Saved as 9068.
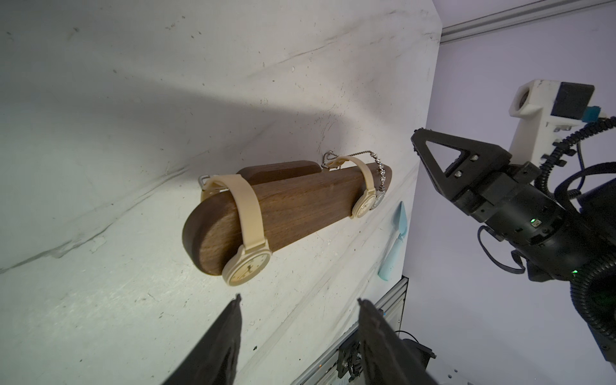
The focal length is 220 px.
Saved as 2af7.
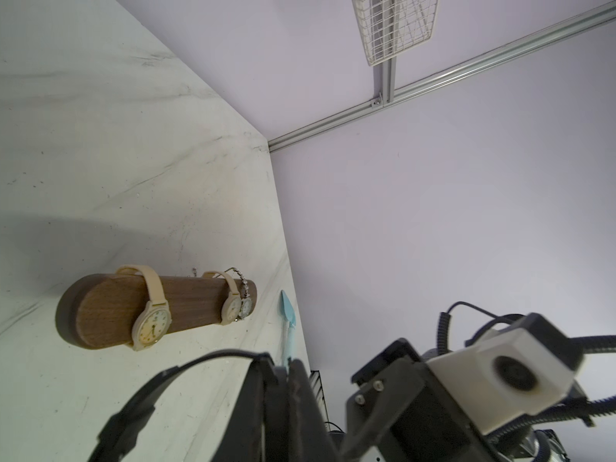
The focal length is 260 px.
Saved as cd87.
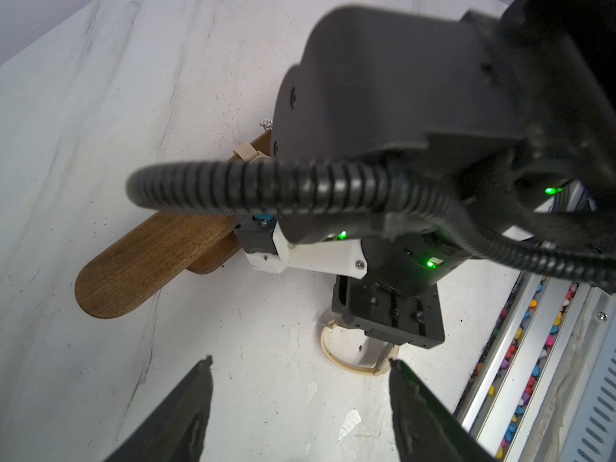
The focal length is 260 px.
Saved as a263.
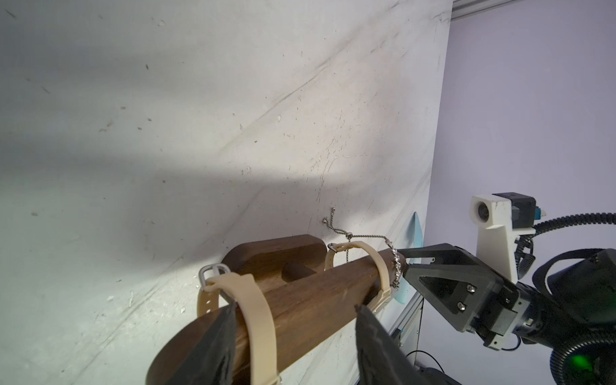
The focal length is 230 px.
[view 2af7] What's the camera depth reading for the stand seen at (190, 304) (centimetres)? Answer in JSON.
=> {"answer_cm": 25.3}
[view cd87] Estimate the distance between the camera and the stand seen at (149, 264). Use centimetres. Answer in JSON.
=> {"answer_cm": 21.1}
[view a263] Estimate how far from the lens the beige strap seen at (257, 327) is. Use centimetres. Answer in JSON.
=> {"answer_cm": 10.2}
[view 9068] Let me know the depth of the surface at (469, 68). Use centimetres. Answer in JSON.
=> {"answer_cm": 61.0}
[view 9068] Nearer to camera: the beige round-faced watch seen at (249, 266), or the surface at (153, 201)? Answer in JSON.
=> {"answer": "beige round-faced watch seen at (249, 266)"}
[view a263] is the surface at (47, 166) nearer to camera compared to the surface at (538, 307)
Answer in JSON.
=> {"answer": true}
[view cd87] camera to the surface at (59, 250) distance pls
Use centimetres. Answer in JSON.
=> {"answer_cm": 29.2}
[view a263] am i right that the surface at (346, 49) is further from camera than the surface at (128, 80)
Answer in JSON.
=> {"answer": true}
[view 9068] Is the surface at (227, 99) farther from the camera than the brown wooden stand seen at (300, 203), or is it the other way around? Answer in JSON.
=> {"answer": "surface at (227, 99)"}
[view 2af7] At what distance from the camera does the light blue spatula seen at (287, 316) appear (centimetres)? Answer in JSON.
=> {"answer_cm": 65.7}
